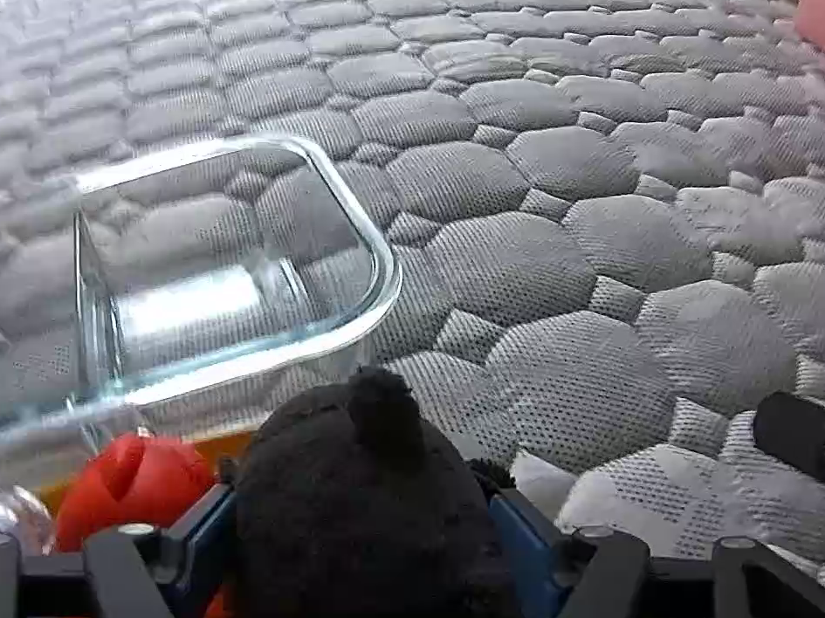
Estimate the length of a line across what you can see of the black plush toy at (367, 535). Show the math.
Physical size ≈ 5.2 cm
Opposite edges: (237, 569), (485, 505)
Size in pixels = sqrt((485 - 237)^2 + (569 - 505)^2) = 256 px
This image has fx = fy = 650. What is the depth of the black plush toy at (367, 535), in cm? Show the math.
Distance = focal length * physical size / size in pixels = 650 * 5.2 / 256 = 13.2 cm
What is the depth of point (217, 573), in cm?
11.7
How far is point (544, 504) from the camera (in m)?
0.21
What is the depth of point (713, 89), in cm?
40.8
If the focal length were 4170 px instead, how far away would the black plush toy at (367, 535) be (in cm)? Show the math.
Distance = focal length * physical size / size in pixels = 4170 * 5.2 / 256 = 84.7 cm
